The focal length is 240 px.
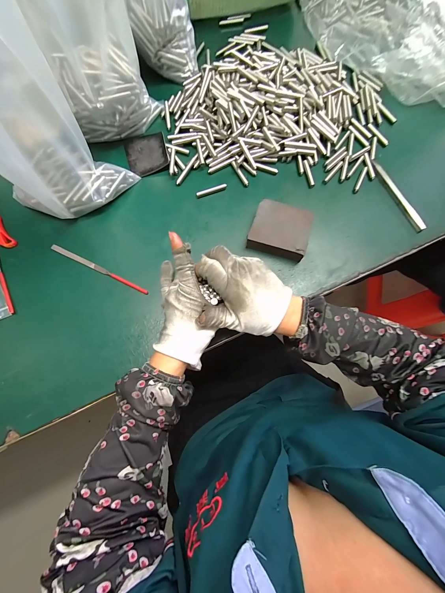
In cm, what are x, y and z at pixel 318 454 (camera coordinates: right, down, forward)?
(8.5, 14.1, 21.8)

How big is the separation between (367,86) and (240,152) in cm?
27.9

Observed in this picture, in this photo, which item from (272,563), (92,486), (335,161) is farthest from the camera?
(335,161)

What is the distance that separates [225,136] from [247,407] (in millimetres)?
458

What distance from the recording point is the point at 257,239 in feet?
1.093

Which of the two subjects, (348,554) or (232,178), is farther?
(232,178)

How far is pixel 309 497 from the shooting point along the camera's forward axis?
0.672 ft

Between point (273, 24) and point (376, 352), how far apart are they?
29.69 inches

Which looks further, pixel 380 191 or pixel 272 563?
pixel 380 191

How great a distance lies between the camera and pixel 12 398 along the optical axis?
11.74 inches

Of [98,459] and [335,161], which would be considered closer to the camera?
[98,459]

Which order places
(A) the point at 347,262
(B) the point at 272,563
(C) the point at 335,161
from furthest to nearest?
(C) the point at 335,161 > (A) the point at 347,262 > (B) the point at 272,563

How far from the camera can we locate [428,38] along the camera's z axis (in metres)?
0.391

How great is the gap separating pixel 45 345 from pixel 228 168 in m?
0.367

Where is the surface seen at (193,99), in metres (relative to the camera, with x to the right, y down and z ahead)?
(-0.049, -0.336, 0.417)

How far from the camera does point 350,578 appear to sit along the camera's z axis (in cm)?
14.3

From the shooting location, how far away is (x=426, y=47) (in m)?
0.391

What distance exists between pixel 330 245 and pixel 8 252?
0.466m

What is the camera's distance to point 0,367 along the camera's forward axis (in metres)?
0.310

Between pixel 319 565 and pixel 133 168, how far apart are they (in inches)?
19.29

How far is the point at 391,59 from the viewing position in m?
0.424

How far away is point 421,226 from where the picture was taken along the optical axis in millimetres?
362

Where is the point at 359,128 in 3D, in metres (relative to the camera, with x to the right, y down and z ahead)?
(0.234, -0.287, 0.417)
